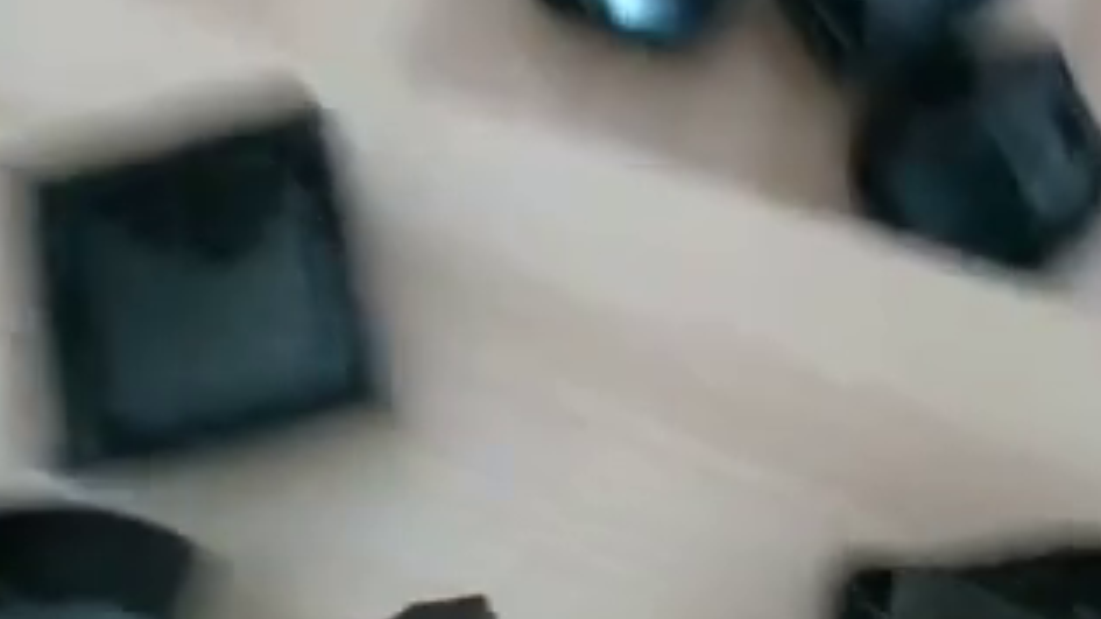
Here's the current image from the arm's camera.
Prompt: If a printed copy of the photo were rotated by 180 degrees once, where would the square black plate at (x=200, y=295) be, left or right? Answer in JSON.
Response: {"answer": "right"}

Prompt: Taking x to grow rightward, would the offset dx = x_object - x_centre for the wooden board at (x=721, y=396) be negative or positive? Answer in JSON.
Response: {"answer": "positive"}

